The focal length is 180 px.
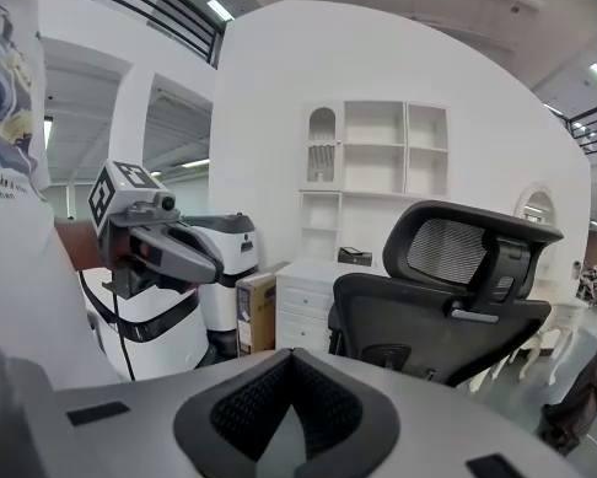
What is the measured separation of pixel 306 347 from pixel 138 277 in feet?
3.58

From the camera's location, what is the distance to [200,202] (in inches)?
161.28

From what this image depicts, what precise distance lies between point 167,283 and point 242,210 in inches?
63.80

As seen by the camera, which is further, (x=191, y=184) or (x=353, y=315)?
(x=191, y=184)

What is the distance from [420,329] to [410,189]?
1200 mm

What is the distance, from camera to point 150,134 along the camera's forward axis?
256.7 cm

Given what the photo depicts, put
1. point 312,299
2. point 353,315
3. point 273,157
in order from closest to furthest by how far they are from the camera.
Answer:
point 353,315 → point 312,299 → point 273,157

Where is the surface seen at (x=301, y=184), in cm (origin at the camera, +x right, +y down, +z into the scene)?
(2.2, -37.5, 127.6)

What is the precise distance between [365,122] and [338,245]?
98.4 cm

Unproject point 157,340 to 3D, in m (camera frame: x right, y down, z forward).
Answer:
(-0.631, 0.438, 0.625)

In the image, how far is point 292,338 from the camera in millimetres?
1052

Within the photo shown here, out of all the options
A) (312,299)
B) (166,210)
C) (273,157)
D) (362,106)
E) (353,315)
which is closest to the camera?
(166,210)

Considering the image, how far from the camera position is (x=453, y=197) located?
40.92 inches

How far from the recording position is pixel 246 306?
3.473ft

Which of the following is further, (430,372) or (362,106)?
(362,106)

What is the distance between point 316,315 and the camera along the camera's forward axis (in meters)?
0.97

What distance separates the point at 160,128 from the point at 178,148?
3.268 feet

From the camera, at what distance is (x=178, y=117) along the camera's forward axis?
2.25m

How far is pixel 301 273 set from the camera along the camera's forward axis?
3.486ft

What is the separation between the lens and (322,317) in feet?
3.16

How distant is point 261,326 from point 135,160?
157.1 centimetres

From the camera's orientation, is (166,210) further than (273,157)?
No

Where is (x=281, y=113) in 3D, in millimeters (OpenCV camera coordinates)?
(-135, -1080, 1465)
